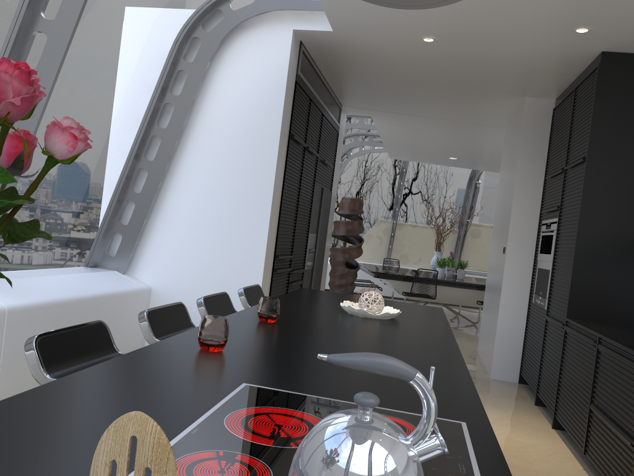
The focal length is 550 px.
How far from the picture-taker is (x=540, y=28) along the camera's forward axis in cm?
391

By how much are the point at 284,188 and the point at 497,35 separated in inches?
82.0

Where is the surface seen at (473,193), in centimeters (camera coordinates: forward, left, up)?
(1215, -347, 99)

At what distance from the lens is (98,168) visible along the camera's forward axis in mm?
4281

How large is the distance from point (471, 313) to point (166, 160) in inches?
327

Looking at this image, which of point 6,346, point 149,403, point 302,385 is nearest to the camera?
point 149,403

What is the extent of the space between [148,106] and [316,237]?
2.53 m

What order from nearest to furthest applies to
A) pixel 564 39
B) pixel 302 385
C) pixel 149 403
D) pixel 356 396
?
pixel 356 396, pixel 149 403, pixel 302 385, pixel 564 39

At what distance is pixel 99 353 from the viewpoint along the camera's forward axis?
1.91 meters

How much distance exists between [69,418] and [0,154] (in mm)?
621

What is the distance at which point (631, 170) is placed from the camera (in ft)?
13.5

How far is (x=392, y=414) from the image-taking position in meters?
1.32

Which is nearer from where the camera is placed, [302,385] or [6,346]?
[302,385]

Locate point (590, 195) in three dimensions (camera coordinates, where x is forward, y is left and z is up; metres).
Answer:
(4.17, -2.08, 0.32)

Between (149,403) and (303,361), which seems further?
(303,361)

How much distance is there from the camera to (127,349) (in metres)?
4.47

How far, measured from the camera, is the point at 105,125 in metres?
4.15

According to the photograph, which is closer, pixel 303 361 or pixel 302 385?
pixel 302 385

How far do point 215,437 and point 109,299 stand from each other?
133 inches

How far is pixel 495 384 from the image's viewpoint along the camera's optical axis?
5402 millimetres

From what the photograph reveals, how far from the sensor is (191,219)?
184 inches

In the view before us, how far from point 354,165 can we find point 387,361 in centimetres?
1138

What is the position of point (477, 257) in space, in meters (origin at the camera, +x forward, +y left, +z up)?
(12.71, -3.72, -0.45)
